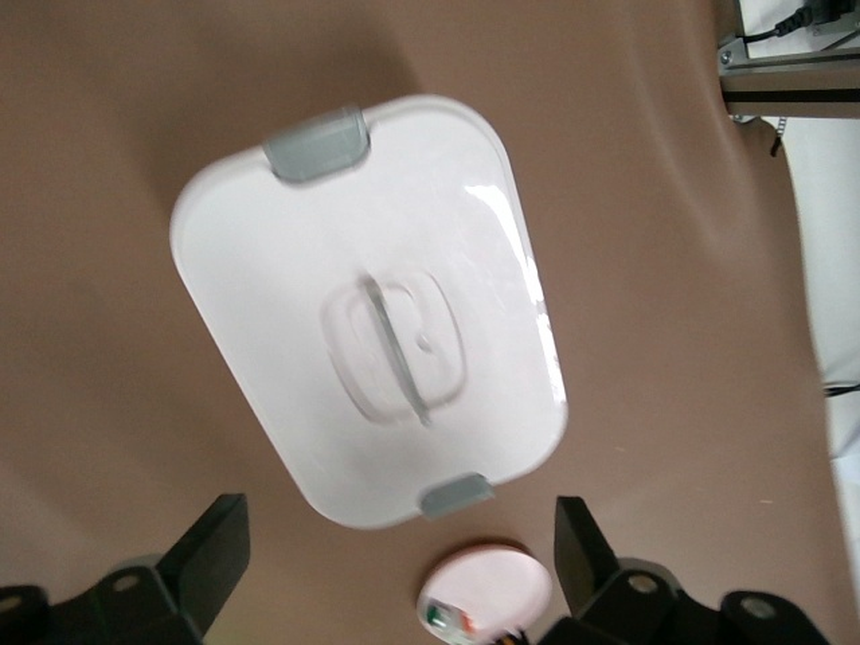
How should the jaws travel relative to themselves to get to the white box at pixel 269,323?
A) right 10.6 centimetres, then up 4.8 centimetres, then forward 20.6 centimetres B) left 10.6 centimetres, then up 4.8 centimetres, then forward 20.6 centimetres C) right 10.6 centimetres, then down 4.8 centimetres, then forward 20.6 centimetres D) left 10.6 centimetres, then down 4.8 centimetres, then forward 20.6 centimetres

B) left 10.6 centimetres, then up 4.8 centimetres, then forward 20.6 centimetres

